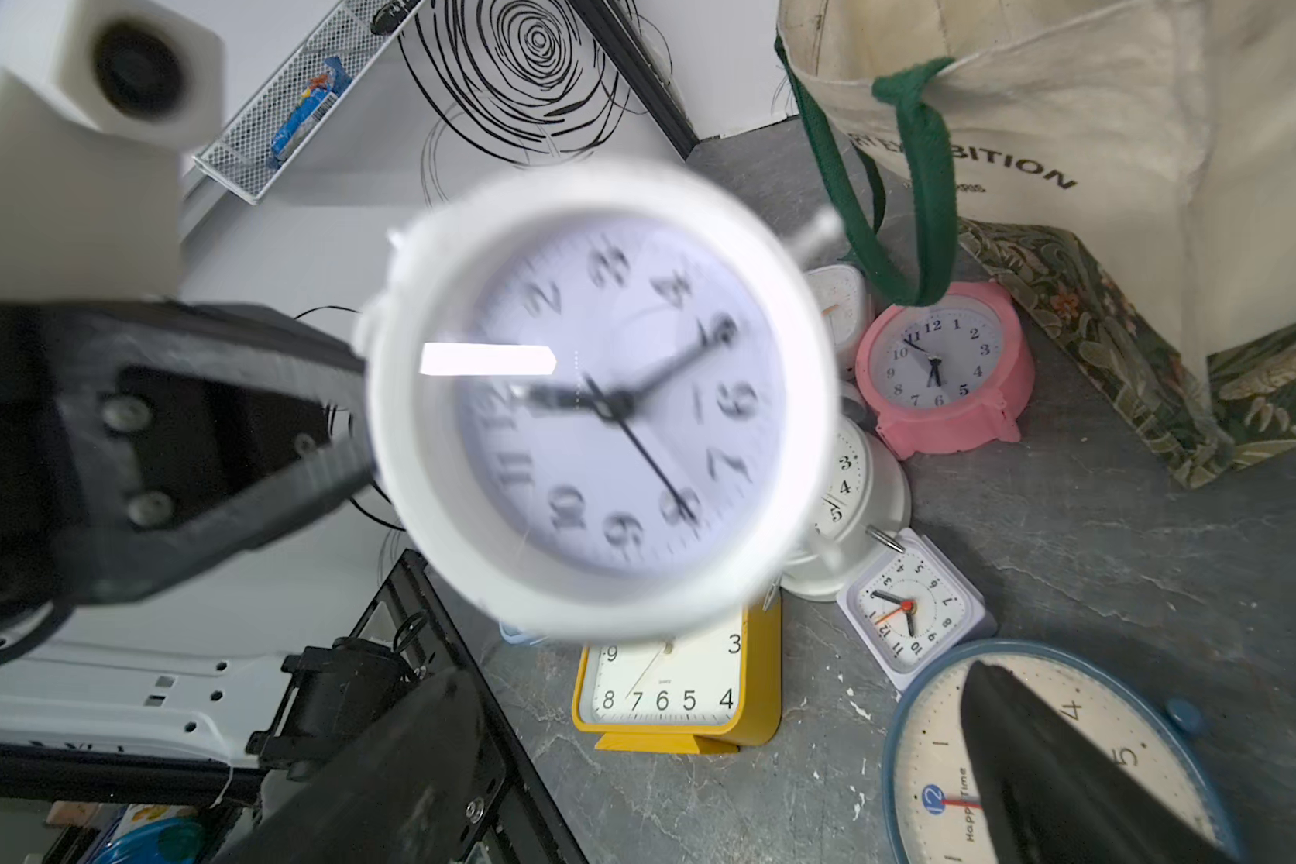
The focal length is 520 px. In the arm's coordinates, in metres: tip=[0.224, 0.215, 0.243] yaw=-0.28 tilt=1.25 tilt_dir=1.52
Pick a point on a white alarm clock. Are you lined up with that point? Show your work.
White alarm clock: pixel (912, 607)
Spot straight below the gripper: (1008, 810)
Offset right in the picture ~ -0.015 m
Offset up in the picture ~ 0.082 m
Picture right, in the arm's axes = (cos(yaw), sin(yaw)) = (cos(-0.28), sin(-0.28)) = (0.961, -0.276)
Picture up, in the arm's axes = (-sin(yaw), cos(yaw)) = (0.276, 0.961)
Move = offset right * picture right + offset up * picture up = -0.015 * (0.961, -0.276) + 0.082 * (0.276, 0.961) = (0.008, 0.083) m
Goal = tip + move = (0.224, 0.215) + (0.008, 0.083) = (0.232, 0.298) m
Distance to move = sqrt(0.008**2 + 0.083**2) = 0.083 m
Lined up (within 0.02 m)? 0.083 >= 0.02, so no
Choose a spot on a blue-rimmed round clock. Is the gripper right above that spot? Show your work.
Blue-rimmed round clock: pixel (933, 814)
Spot straight below the gripper: (1008, 810)
Offset right in the picture ~ -0.026 m
Offset up in the picture ~ -0.002 m
Picture right, in the arm's axes = (cos(yaw), sin(yaw)) = (cos(-0.28), sin(-0.28)) = (0.961, -0.276)
Picture up, in the arm's axes = (-sin(yaw), cos(yaw)) = (0.276, 0.961)
Move = offset right * picture right + offset up * picture up = -0.026 * (0.961, -0.276) + (-0.002) * (0.276, 0.961) = (-0.026, 0.005) m
Goal = tip + move = (0.224, 0.215) + (-0.026, 0.005) = (0.198, 0.220) m
Distance to move = sqrt((-0.026)**2 + 0.005**2) = 0.026 m
Lined up (within 0.02 m)? 0.026 >= 0.02, so no
